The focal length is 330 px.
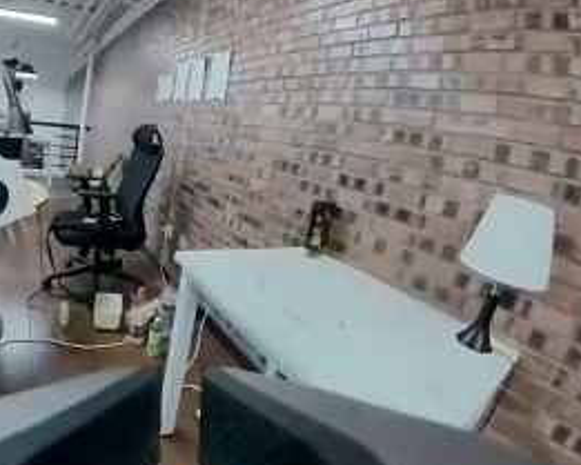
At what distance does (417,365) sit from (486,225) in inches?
13.80

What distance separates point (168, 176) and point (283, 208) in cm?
124.7

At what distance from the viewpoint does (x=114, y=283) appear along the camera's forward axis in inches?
75.41

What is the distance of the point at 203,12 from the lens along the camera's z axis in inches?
77.88

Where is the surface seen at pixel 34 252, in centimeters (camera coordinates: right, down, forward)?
(-188.6, 18.7, 202.7)

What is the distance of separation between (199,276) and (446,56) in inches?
37.85

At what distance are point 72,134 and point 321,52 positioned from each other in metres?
4.163

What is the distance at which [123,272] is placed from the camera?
2012 mm

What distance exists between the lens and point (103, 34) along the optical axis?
380.0 cm

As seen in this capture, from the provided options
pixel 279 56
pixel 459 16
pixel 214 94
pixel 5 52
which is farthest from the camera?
pixel 5 52

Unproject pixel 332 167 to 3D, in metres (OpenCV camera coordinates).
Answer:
(0.162, -0.238, 1.280)

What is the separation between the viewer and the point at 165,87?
239.8 centimetres

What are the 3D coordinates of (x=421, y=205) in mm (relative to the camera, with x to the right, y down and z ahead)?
(398, -76, 1042)

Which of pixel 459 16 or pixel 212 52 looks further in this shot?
pixel 212 52

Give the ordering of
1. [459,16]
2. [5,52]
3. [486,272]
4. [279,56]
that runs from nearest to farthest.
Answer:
[486,272] → [459,16] → [279,56] → [5,52]

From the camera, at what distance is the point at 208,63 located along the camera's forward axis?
192.6cm

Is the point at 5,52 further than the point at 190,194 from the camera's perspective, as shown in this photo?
Yes

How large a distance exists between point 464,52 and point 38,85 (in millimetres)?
4893

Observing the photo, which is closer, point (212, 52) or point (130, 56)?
point (212, 52)

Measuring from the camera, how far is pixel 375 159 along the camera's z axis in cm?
115.3

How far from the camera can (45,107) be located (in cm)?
360.4

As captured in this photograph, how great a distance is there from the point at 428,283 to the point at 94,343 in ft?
4.808

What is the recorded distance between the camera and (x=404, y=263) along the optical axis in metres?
1.087
